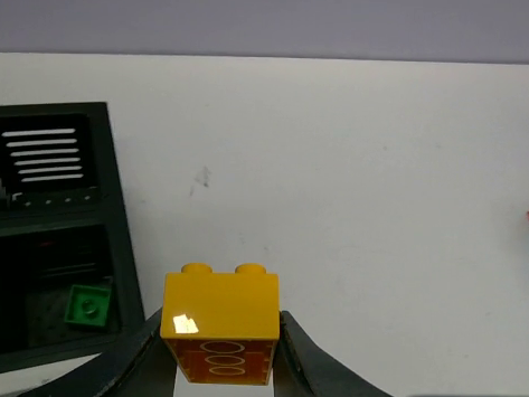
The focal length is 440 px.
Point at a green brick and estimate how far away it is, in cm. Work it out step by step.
Location: (87, 306)
Opposite edges: (85, 326), (90, 285)
Apparent span = √((90 − 85)² + (326 − 285)²) = 41 px
Actual span ≈ 3.4 cm
Depth = focal length × actual span ÷ apparent span = 440 × 3.4 ÷ 41 = 36.5 cm
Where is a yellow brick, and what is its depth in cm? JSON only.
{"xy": [222, 306], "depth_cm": 11.6}
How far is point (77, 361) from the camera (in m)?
0.261
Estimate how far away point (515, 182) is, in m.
0.592
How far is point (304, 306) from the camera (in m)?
0.452
